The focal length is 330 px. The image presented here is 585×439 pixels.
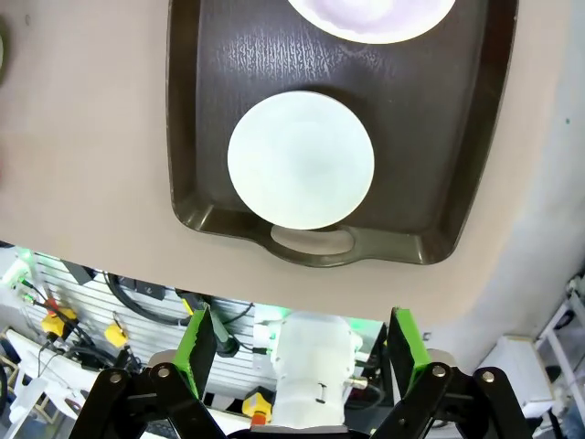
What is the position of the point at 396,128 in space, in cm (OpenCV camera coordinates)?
(8.8, -8.7, 27.8)

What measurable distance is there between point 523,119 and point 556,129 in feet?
3.79

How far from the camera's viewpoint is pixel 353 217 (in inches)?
13.02

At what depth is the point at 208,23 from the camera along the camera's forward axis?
24.6 centimetres

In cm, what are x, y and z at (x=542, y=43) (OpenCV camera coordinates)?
(22.7, -16.9, 21.1)

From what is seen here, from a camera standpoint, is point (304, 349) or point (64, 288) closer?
point (304, 349)

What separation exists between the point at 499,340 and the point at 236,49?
6.661ft

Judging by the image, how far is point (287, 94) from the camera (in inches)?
8.74

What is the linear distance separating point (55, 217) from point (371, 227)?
0.42 meters

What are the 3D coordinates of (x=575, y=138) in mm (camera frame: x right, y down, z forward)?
(1166, -369, 1001)

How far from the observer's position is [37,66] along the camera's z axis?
0.884 ft

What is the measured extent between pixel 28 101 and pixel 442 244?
0.51 metres

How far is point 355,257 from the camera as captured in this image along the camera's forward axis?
0.32m

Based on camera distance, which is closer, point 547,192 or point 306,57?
point 306,57

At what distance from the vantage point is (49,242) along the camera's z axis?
40.9cm

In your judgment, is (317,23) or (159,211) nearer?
(317,23)

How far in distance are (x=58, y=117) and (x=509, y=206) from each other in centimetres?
51.6

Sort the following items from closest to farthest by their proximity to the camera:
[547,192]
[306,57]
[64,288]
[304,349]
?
[306,57], [304,349], [64,288], [547,192]

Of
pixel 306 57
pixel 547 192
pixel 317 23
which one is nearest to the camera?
pixel 317 23

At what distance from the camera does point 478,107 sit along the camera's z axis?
24.9 cm

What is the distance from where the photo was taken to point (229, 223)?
336 millimetres

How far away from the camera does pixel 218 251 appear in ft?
1.23

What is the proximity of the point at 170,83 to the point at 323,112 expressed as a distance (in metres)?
0.14
